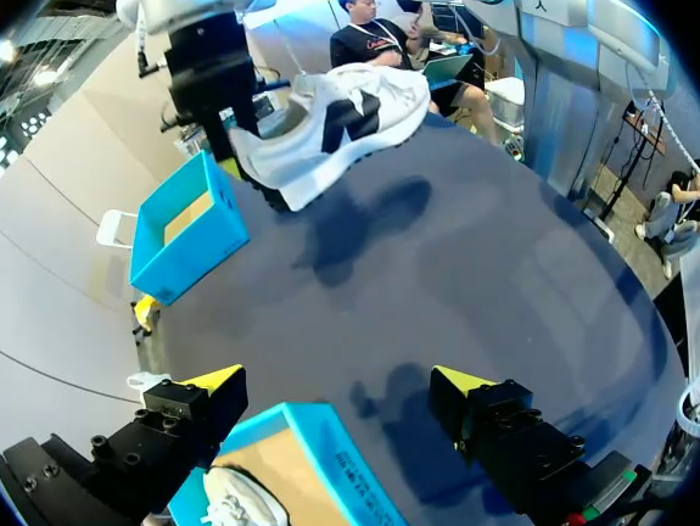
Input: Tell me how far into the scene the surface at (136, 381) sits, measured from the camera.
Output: 103.5 cm
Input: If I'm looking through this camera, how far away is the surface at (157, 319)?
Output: 161.5 cm
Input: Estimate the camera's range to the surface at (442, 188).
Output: 51.0 cm
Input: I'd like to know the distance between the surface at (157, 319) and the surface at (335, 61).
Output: 228.0 cm
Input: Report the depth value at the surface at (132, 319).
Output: 156.0 cm
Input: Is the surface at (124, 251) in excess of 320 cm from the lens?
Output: no
